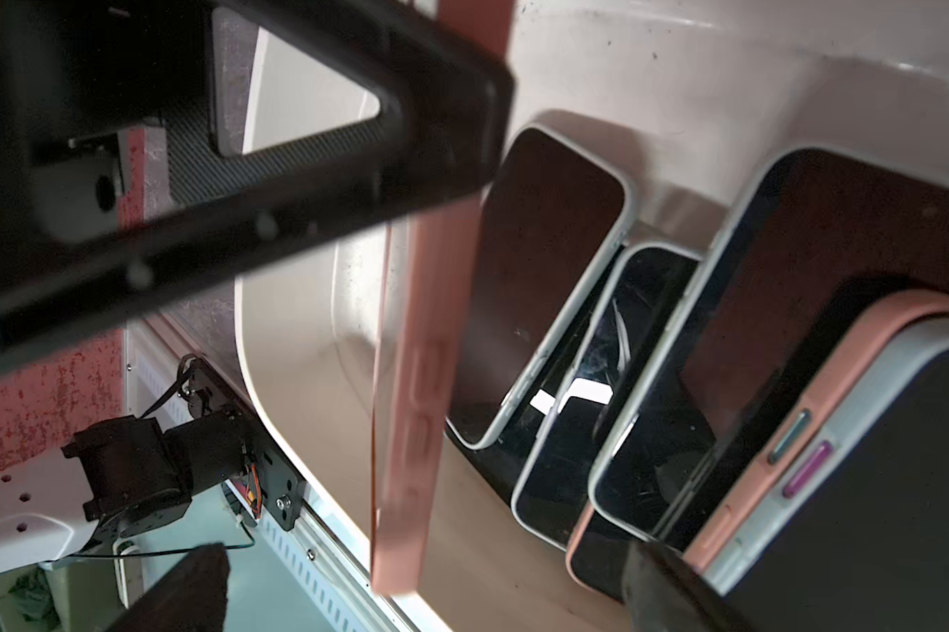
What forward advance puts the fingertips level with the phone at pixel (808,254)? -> The gripper's remaining advance to be level with the phone at pixel (808,254) is 0.084 m.
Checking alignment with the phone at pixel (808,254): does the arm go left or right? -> In this image, the phone at pixel (808,254) sits on the gripper's right.
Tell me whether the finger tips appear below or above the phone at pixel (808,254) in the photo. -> In the photo, the finger tips are below the phone at pixel (808,254).
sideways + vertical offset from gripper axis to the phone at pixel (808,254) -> To line the gripper up with the phone at pixel (808,254) in its own frame, it should move 0.126 m right and 0.033 m up.
